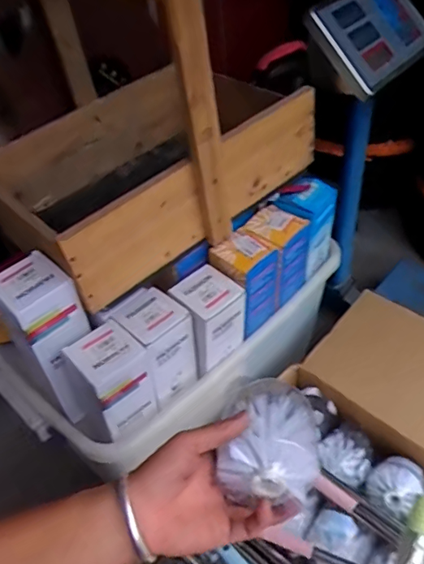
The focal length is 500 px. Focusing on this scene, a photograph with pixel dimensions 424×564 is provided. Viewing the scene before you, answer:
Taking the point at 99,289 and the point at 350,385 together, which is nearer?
the point at 99,289

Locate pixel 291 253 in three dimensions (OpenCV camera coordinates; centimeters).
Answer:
(12.1, -4.3, 75.7)

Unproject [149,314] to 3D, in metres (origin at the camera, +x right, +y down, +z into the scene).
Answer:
(-0.085, 0.044, 0.674)

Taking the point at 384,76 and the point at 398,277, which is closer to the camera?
the point at 384,76

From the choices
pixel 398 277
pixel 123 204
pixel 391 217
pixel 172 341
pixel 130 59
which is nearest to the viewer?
pixel 123 204

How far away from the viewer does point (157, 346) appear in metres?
0.649

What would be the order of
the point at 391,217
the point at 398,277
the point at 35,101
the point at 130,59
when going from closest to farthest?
the point at 35,101, the point at 130,59, the point at 398,277, the point at 391,217

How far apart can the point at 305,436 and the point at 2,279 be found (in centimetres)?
41.4

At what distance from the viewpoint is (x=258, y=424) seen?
0.408 m

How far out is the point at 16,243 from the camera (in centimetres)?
89.3

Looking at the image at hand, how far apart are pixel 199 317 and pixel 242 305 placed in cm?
7.0

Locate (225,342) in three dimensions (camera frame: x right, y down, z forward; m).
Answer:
(0.020, 0.090, 0.735)

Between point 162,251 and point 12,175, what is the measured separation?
298 mm

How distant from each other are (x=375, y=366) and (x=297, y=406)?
45.8cm

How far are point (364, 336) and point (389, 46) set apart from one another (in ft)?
1.504

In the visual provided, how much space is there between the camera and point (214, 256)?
0.718 metres

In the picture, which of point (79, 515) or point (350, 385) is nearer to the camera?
point (79, 515)

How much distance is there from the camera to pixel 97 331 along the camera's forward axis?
66.2 centimetres

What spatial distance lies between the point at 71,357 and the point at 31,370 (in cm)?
27.6

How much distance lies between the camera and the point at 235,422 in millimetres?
406

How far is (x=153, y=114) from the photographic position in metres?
0.898

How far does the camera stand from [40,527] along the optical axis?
347 mm

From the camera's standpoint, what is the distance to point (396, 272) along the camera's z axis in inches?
46.01
